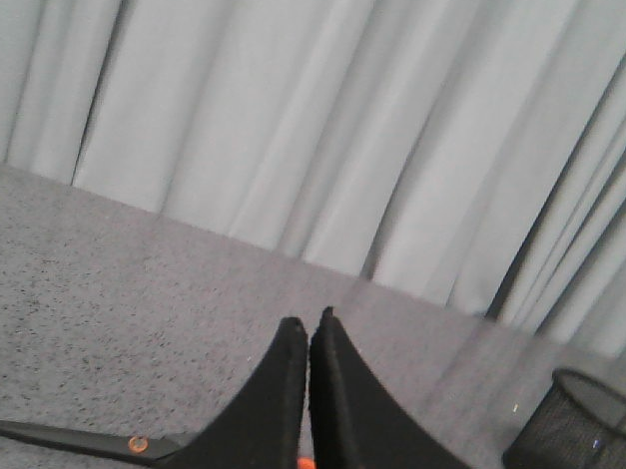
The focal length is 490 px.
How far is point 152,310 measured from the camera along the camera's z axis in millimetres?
431

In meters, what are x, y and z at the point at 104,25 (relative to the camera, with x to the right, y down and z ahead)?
(-0.213, -0.214, 0.499)

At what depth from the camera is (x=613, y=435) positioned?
15.24 inches

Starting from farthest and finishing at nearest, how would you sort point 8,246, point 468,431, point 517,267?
point 517,267
point 468,431
point 8,246

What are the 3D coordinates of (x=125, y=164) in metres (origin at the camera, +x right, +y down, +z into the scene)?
(-0.216, -0.081, 0.566)

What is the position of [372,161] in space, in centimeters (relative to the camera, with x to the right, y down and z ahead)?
(7.7, -9.4, 62.7)

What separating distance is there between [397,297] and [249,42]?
0.39 meters

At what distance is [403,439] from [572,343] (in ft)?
3.03

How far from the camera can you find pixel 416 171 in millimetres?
680

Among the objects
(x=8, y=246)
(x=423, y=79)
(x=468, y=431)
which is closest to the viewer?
(x=8, y=246)

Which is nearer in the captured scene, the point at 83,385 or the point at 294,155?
the point at 83,385

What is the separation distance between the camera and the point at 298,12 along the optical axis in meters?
0.55

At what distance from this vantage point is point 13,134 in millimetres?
536

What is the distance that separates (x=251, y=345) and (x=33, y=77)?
0.36 m

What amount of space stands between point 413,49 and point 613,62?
30.1cm

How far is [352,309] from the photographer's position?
606 mm

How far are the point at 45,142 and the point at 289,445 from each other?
0.57 metres

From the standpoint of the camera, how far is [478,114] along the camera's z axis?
0.64m

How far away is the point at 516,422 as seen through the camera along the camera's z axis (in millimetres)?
536

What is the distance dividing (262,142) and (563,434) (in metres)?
0.42

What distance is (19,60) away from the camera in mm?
501

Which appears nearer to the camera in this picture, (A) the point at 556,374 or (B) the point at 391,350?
(A) the point at 556,374
